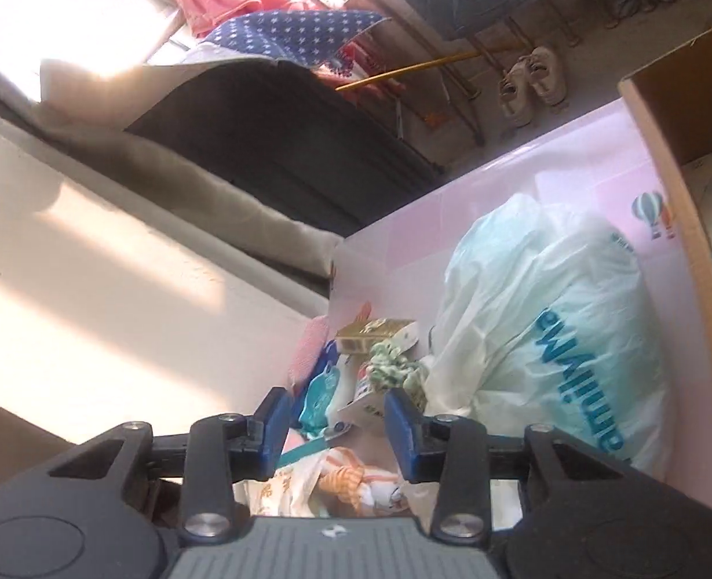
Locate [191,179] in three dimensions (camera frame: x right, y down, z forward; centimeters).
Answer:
(-22.7, -15.3, 55.9)

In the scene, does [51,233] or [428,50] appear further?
[428,50]

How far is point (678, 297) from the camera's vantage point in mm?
252

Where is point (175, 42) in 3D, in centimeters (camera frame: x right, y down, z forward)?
(-64.3, -90.1, 128.8)

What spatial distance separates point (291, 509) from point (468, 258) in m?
0.281

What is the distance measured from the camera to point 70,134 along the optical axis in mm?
467

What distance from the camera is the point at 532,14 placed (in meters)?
1.118

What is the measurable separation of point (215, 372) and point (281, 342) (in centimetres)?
11.0

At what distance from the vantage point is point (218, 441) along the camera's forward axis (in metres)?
0.082

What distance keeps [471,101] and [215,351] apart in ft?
4.214

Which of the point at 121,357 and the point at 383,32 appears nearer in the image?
the point at 121,357

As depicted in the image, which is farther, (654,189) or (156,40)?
(156,40)

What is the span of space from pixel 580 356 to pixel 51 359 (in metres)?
0.510

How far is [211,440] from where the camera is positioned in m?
0.082

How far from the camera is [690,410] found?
0.692ft

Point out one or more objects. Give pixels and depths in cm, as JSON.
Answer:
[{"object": "cardboard box", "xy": [699, 268], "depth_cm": 14.6}, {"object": "tied plastic bag", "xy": [548, 337], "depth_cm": 23.6}]

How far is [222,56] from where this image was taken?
0.579 meters

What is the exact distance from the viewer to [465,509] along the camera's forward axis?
0.197ft
